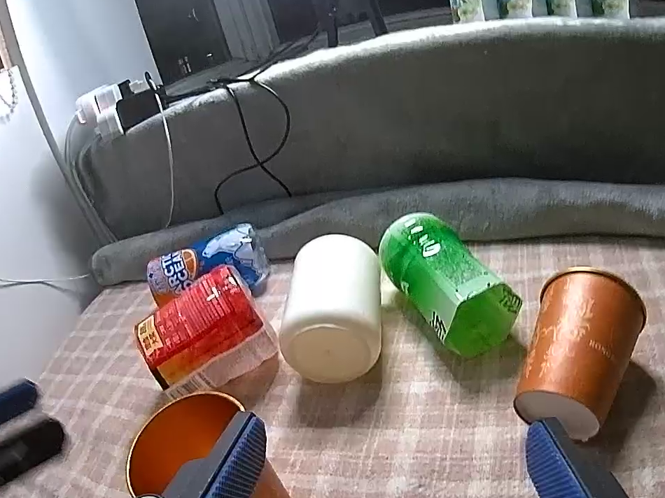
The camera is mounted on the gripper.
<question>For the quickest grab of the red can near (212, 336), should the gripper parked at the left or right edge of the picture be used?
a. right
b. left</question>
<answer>b</answer>
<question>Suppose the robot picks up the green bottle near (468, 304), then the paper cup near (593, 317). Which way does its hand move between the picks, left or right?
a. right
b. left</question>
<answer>a</answer>
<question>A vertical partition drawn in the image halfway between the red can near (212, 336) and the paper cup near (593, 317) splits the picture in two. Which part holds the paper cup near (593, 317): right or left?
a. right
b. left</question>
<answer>a</answer>
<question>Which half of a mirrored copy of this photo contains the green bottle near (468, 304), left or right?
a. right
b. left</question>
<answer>b</answer>
